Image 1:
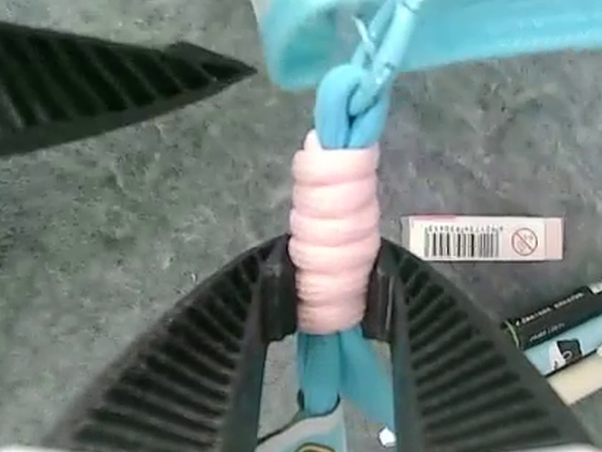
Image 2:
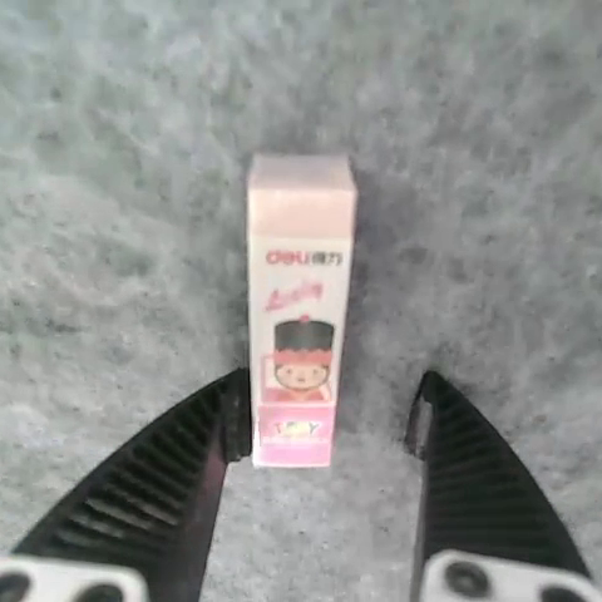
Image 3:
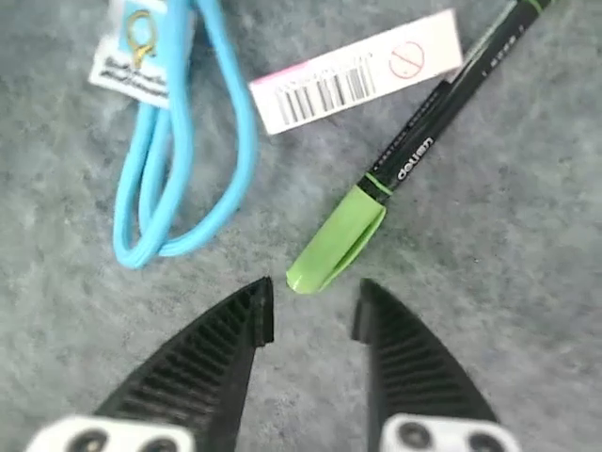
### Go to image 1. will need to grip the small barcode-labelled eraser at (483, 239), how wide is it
The small barcode-labelled eraser at (483, 239) measures 0.016 meters across.

